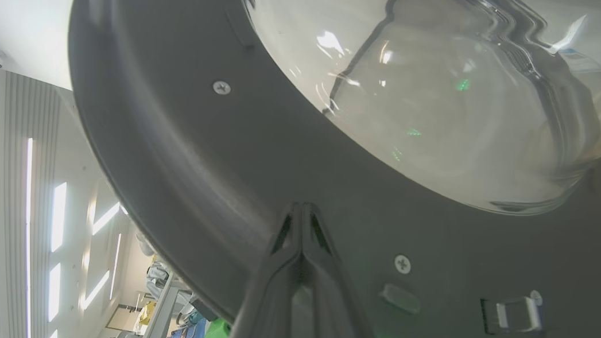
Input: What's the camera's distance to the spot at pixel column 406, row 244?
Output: ~137 mm
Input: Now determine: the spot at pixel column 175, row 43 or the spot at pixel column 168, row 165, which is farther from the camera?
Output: the spot at pixel column 175, row 43
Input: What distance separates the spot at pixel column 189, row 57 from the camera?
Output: ~144 mm
